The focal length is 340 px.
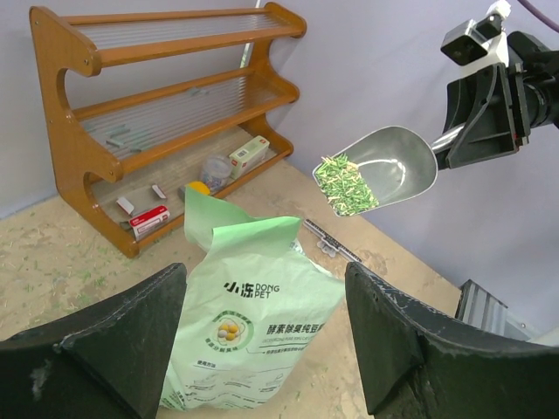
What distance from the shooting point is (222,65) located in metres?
0.754

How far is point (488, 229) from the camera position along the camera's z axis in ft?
2.336

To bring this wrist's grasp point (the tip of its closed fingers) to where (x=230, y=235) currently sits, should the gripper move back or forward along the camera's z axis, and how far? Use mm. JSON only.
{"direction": "forward", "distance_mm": 121}

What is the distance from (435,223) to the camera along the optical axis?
76.9cm

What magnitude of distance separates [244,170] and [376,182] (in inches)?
17.36

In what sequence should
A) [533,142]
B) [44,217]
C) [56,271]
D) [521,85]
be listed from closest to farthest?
[521,85]
[56,271]
[44,217]
[533,142]

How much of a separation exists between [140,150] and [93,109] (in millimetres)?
106

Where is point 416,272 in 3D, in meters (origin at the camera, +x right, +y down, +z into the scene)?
(0.295, 0.135, 0.755)

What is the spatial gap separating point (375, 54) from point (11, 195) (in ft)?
2.255

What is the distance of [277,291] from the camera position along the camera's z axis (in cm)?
35.1

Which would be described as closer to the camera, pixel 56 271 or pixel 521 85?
pixel 521 85

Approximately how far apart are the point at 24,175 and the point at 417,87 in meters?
0.703

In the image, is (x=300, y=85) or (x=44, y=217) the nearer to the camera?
(x=44, y=217)

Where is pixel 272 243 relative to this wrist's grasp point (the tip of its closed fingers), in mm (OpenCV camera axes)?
(-3, 5, 176)

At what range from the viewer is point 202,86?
68.8cm

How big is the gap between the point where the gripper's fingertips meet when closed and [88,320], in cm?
7.7

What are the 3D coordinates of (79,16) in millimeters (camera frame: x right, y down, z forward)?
(-261, -250, 428)

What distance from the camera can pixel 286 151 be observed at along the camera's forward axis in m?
0.862

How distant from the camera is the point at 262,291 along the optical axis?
0.337 meters

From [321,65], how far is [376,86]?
132mm

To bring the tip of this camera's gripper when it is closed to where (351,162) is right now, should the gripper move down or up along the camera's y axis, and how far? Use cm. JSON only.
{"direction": "up", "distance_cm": 7.5}

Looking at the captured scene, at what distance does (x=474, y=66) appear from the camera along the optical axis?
40.8 cm

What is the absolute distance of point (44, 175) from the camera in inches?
21.52

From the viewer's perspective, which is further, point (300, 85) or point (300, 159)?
point (300, 159)

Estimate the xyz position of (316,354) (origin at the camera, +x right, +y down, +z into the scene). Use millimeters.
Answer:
(53, 231, 549)

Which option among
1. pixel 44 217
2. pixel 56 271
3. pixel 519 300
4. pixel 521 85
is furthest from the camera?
pixel 519 300

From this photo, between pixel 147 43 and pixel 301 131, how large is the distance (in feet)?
1.465
